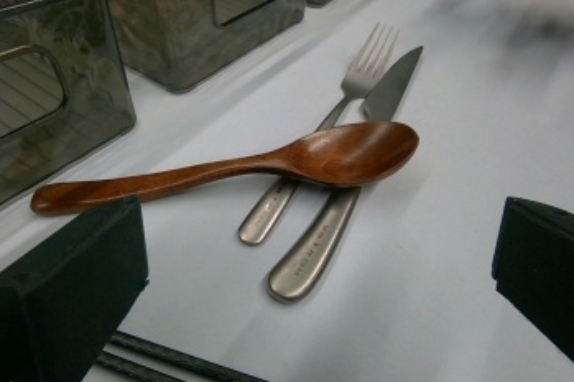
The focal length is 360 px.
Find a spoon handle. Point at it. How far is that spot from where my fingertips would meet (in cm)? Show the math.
Where the fingertips would meet: pixel (318, 208), depth ≈ 11.4 cm
Spoon handle: pixel (61, 198), depth ≈ 16.3 cm
Ahead = object depth − fingertip depth = 16.3 − 11.4 = 4.9 cm
Right of the fingertips ≈ -11.3 cm
Down from the fingertips ≈ -0.1 cm
Total distance = √(ahead² + right² + down²) = √(4.9² + (-11.3)² + (-0.1)²) = 12.3 cm
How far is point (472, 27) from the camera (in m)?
0.332
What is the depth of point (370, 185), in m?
0.194
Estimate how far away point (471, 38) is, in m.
0.318
